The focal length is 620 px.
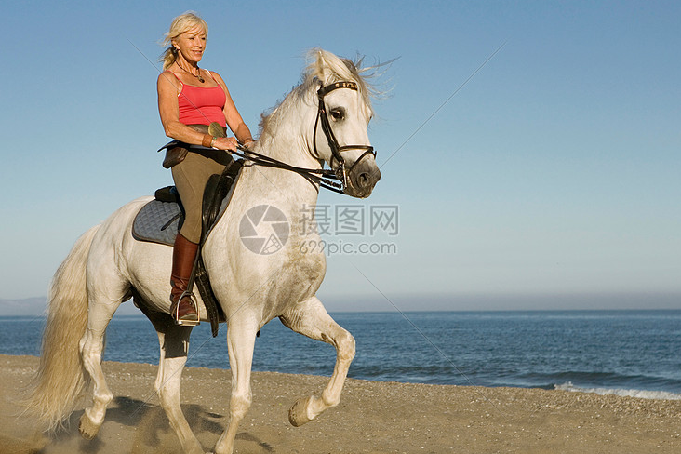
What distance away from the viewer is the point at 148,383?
1287 centimetres

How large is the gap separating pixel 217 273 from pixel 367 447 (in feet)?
10.6

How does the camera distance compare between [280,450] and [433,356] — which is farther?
[433,356]

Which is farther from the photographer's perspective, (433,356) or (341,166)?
(433,356)

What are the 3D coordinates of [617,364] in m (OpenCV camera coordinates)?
(12.95, 6.43, 29.50)

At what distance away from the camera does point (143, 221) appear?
210 inches

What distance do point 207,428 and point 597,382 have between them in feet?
59.5

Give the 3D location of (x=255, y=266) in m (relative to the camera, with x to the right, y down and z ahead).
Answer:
(-0.63, 0.29, 4.58)

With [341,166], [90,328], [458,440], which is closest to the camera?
[341,166]

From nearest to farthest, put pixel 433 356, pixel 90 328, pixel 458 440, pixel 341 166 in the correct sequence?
pixel 341 166, pixel 90 328, pixel 458 440, pixel 433 356

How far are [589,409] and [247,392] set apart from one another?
7.82m

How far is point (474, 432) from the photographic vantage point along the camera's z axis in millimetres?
8188

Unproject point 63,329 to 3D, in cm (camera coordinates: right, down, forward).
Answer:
(-280, 104, 617)

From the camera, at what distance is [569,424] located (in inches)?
352

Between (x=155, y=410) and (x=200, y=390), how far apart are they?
3111 millimetres

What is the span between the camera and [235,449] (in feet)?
21.3

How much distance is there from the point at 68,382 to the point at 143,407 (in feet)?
11.4

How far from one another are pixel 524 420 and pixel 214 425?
4633 mm

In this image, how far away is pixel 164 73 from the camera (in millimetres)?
5051

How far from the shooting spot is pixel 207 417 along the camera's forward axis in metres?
8.98

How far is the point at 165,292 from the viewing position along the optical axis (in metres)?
5.17

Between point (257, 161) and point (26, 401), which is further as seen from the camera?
point (26, 401)

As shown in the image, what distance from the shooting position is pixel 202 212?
484cm
